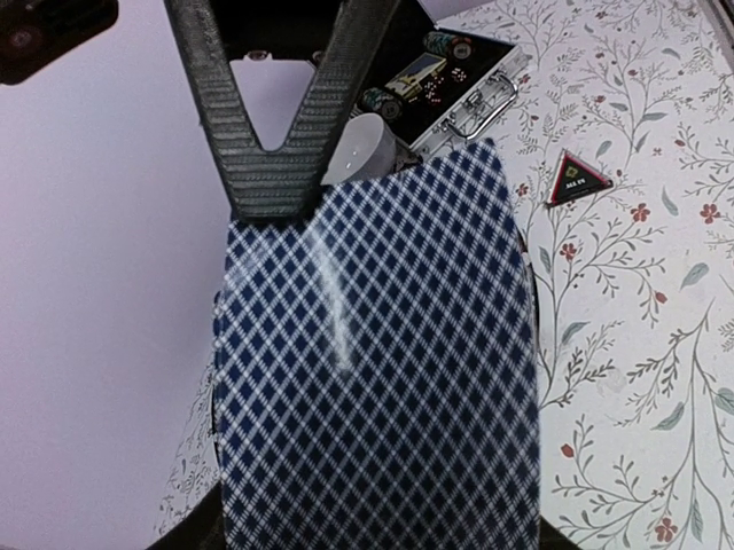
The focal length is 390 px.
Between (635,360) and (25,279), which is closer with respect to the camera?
(635,360)

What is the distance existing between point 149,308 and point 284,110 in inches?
17.30

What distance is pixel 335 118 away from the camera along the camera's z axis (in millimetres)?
77

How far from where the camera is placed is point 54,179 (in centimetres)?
42.7

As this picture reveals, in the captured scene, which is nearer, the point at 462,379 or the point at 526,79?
the point at 462,379

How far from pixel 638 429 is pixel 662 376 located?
40mm

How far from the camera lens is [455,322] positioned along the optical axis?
0.07m

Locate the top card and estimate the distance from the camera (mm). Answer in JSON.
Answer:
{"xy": [380, 367], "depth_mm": 66}

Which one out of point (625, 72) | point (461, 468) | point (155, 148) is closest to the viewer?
point (461, 468)

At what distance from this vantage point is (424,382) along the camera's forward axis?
0.211 feet

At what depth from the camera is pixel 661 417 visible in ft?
0.65

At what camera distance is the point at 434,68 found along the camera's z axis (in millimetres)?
522

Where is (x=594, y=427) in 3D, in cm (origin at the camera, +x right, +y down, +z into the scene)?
(16.3, 11.2, 22.8)

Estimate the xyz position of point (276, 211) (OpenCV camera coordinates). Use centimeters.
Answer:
(-1.7, -1.1, 7.5)

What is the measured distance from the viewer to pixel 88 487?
17.35 inches

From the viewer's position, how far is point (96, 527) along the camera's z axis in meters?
0.44

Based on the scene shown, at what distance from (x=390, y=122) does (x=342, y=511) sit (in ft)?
1.80

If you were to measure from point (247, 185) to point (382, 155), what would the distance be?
15.43 inches
